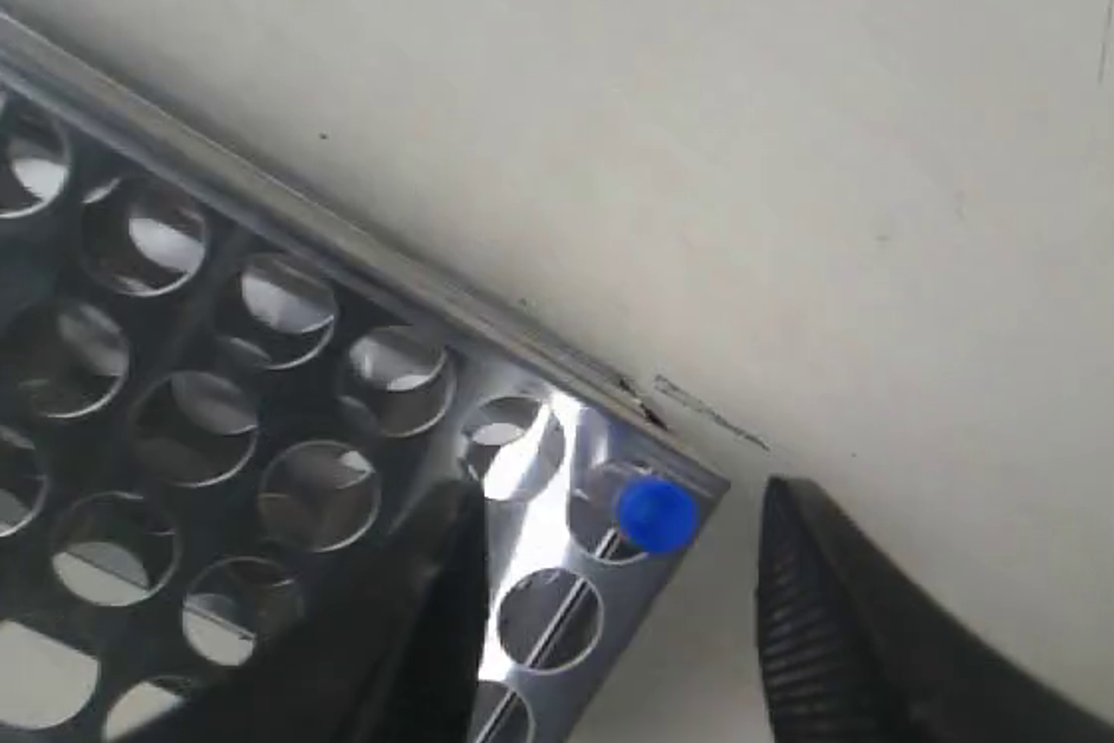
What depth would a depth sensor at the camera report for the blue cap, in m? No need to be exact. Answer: Looking through the camera, the blue cap is about 0.17 m away.
